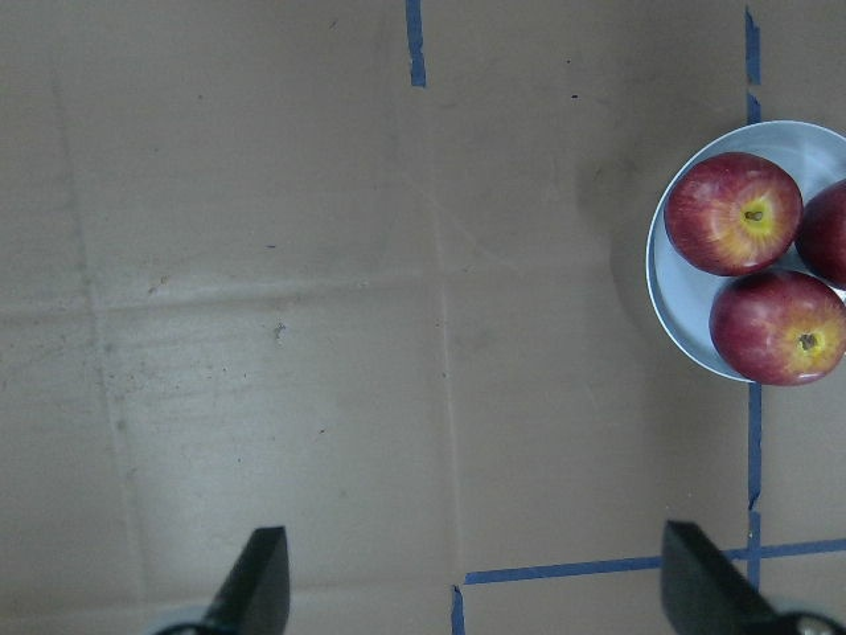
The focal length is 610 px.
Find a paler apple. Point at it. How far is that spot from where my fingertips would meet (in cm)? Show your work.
Where the fingertips would meet: at (471, 540), depth ≈ 16.0 cm
Paler apple: at (732, 212), depth ≈ 37.0 cm
Ahead = object depth - fingertip depth = 37.0 - 16.0 = 21.0 cm
Right of the fingertips ≈ 17.4 cm
Down from the fingertips ≈ -12.3 cm
Straight-line distance = √(ahead² + right² + down²) = √(21.0² + 17.4² + (-12.3)²) = 29.9 cm
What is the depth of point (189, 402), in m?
0.453
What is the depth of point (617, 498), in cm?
47.0
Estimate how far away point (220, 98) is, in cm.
42.3
